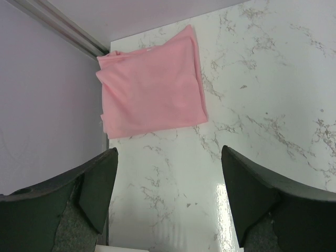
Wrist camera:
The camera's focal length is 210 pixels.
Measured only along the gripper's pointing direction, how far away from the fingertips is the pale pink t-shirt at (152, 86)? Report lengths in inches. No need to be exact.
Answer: 9 inches
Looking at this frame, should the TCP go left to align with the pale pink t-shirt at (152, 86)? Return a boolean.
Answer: true
